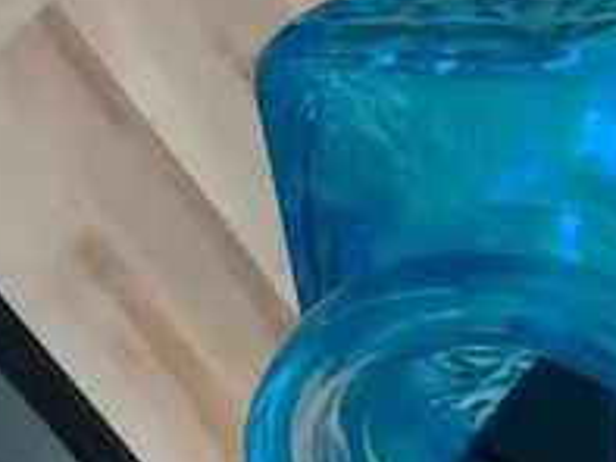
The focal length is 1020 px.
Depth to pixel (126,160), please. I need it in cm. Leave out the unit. 38.9
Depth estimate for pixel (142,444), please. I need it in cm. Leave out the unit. 42.9
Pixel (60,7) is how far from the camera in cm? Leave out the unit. 37.8
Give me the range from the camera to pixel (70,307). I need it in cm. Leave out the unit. 41.9
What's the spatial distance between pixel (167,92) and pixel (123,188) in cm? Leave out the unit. 4.2
